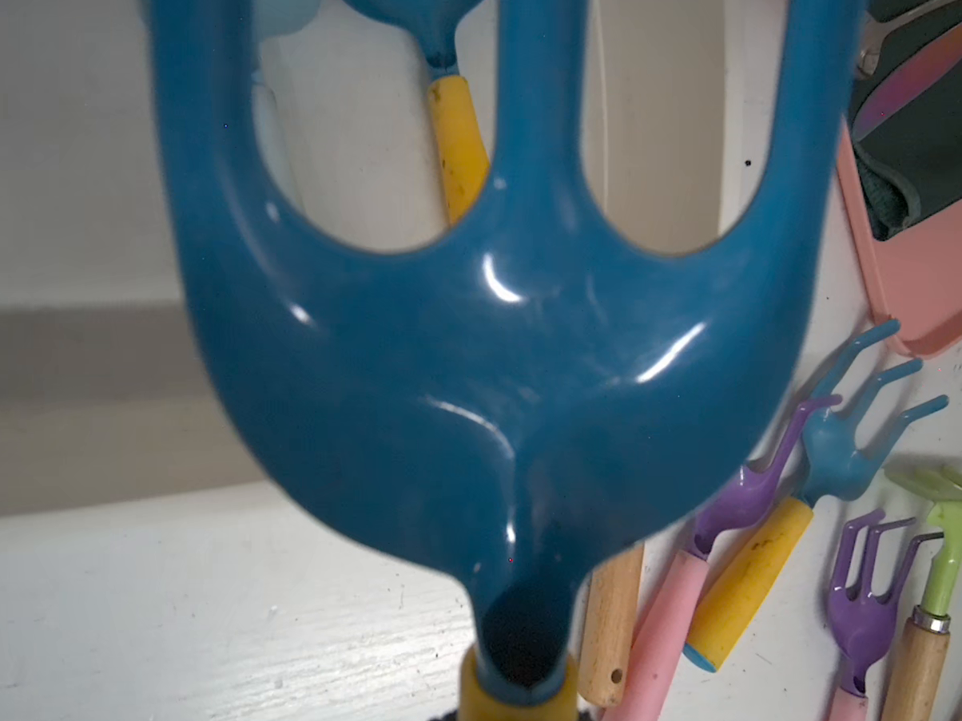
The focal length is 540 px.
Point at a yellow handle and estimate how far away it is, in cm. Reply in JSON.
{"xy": [729, 606], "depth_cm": 28.4}
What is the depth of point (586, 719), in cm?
9.1
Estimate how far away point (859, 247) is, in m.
0.310
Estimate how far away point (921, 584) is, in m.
0.362
